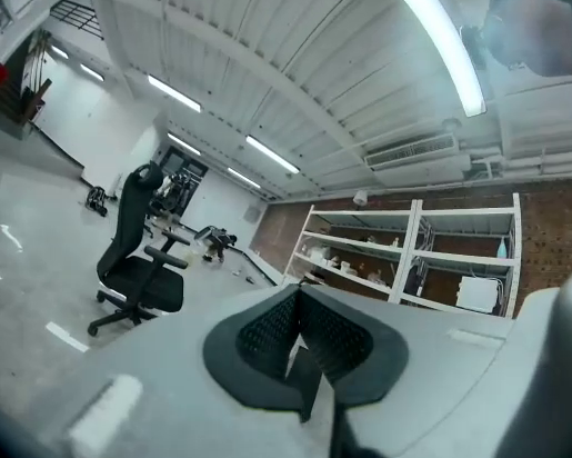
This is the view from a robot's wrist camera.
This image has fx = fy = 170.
<question>Depth estimate for the spot at pixel column 211, row 112, please. Reply in plain English.</question>
<answer>I'd say 292 centimetres.</answer>
<question>What's the camera depth reading for the spot at pixel column 220, row 131? Reply in plain English.</question>
<answer>Close to 350 centimetres.</answer>
<question>I need to know which of the spot at pixel column 369, row 255 and the spot at pixel column 251, row 203 is farther from the camera. Reply in plain English.</question>
<answer>The farther one is the spot at pixel column 251, row 203.</answer>
<question>Quick one: depth of the spot at pixel column 337, row 156? Reply in plain English.</question>
<answer>Close to 273 centimetres.</answer>
<question>Work out which of the spot at pixel column 358, row 137 and the spot at pixel column 372, row 234 is closer to the camera. Reply in plain English.</question>
<answer>Pretty sure it's the spot at pixel column 358, row 137.</answer>
